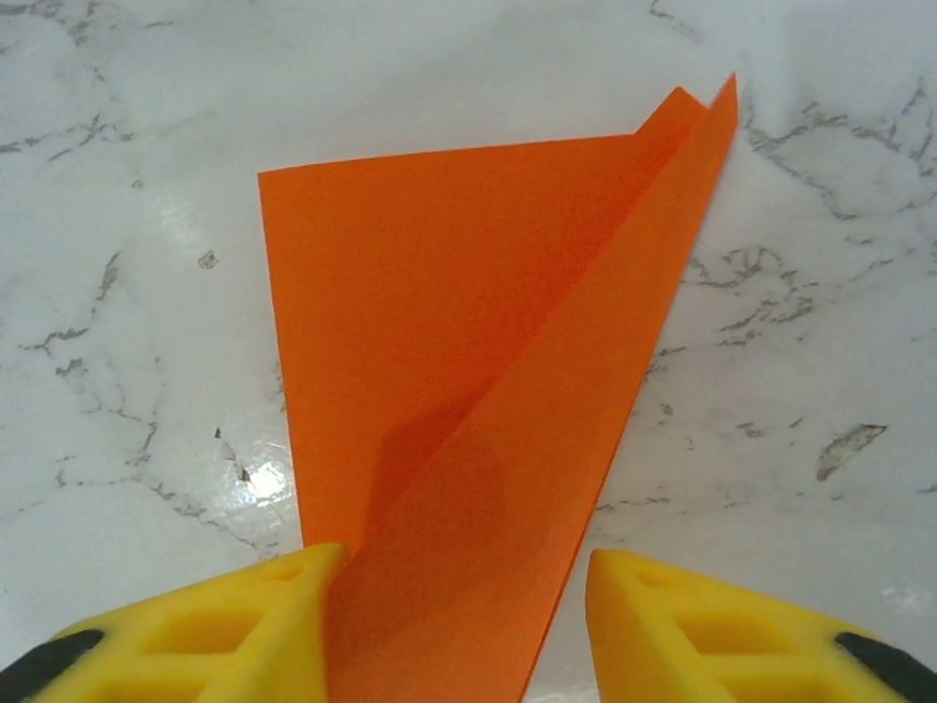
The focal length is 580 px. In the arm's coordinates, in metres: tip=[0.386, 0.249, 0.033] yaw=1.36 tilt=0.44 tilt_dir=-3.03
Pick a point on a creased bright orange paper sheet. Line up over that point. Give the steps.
Creased bright orange paper sheet: at (473, 299)
Going straight down, the gripper lands at: (476, 568)
Error right in the picture ≈ -0.002 m
Error up in the picture ≈ 0.047 m
Picture right, in the arm's axes = (cos(yaw), sin(yaw)) = (cos(1.36), sin(1.36)) = (0.209, 0.978)
Picture up, in the arm's axes = (-sin(yaw), cos(yaw)) = (-0.978, 0.209)
Move = error right · picture right + error up · picture up = -0.002 · (0.209, 0.978) + 0.047 · (-0.978, 0.209) = (-0.046, 0.008) m
Target = tip + move = (0.386, 0.249) + (-0.046, 0.008) = (0.340, 0.257) m
Length of the move = √((-0.046)² + 0.008²) = 0.047 m
Already lined up (within 0.02 m)? 0.047 ≥ 0.02, so no
